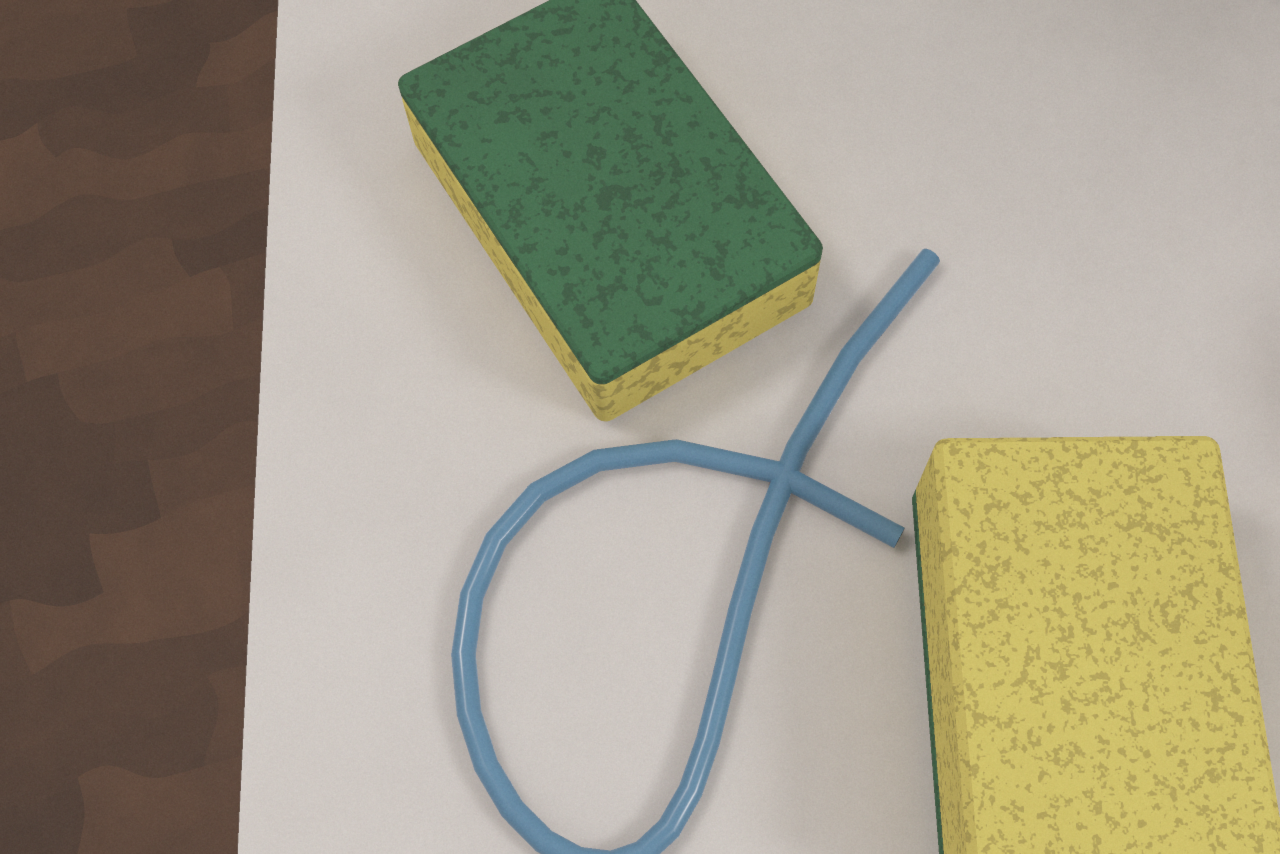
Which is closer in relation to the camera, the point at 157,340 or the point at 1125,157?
the point at 1125,157

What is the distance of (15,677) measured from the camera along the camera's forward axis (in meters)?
1.164

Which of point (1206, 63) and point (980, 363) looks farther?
point (1206, 63)

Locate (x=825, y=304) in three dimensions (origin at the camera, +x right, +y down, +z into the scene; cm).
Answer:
(5.2, -3.5, 42.4)

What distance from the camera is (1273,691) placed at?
38.0 centimetres

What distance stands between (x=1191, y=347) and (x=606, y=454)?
0.166 metres

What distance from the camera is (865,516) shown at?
0.393 metres

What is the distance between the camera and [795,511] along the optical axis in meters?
0.401

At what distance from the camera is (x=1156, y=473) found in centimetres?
36.2

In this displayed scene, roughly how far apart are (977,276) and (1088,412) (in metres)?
0.050

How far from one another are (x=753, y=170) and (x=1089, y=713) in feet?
0.542

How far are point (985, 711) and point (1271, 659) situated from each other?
93 millimetres

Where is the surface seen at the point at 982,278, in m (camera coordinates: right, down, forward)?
(0.097, -0.042, 0.427)

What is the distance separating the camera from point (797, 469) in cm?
40.0

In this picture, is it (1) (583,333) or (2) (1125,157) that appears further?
(2) (1125,157)

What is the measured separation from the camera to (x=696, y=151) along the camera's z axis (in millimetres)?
408

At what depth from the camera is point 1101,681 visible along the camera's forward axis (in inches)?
13.50

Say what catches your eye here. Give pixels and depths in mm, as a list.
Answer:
- sponge (611, 196): 403 mm
